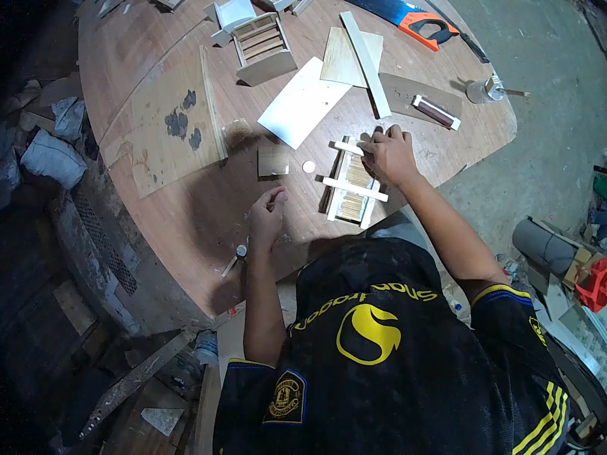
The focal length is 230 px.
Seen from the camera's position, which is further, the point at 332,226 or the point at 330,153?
the point at 332,226

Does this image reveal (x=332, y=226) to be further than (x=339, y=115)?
Yes

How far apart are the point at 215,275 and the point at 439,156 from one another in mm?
731

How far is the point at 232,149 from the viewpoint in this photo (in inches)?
22.08

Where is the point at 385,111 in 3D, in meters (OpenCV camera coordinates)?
(0.177, -0.268, 0.462)

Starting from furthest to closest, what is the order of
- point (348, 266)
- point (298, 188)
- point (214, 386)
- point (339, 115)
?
point (214, 386), point (298, 188), point (339, 115), point (348, 266)

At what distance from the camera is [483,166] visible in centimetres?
115.6

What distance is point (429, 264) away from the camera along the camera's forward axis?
0.510 meters

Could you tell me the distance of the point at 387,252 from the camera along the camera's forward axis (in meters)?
0.468

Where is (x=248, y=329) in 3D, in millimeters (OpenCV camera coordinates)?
(-111, 191, 409)

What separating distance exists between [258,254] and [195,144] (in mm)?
369

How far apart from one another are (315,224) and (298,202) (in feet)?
0.233

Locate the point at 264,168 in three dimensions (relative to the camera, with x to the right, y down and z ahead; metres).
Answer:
(-0.101, -0.146, 0.568)

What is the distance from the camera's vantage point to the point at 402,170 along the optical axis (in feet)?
1.296

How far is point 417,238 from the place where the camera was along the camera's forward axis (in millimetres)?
595

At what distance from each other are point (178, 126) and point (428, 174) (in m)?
0.696

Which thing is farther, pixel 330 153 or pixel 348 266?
pixel 330 153

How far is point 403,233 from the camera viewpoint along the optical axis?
609mm

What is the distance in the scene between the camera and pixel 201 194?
615 millimetres

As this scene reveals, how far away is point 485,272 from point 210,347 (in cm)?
190.3

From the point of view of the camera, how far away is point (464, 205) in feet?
4.134

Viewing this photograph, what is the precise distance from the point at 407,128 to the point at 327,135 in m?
0.201

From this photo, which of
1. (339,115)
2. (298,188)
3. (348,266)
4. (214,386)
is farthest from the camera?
(214,386)
